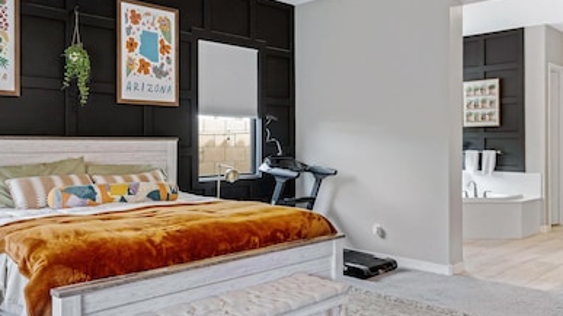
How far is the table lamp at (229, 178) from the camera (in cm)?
553.3
